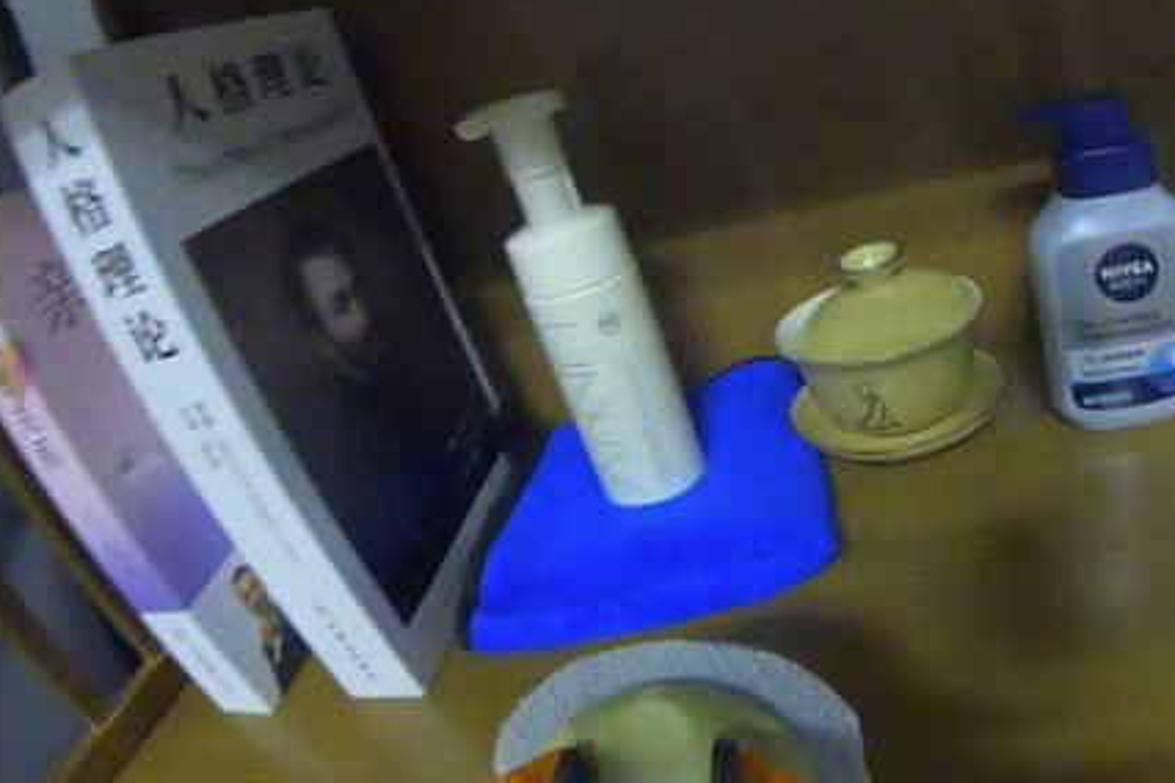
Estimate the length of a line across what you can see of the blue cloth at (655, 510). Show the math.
Actual size: about 12.7 cm
Opposite edges: (487, 562), (820, 461)
Apparent size = sqrt((820 - 487)^2 + (562 - 461)^2) = 348 px
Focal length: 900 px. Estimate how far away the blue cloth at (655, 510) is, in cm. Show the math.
Distance = focal length * actual size / apparent size = 900 * 12.7 / 348 = 32.8 cm
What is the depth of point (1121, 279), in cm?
28.4
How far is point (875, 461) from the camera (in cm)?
34.6
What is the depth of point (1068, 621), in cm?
24.3
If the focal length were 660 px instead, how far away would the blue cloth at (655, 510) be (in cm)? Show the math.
Distance = focal length * actual size / apparent size = 660 * 12.7 / 348 = 24.1 cm
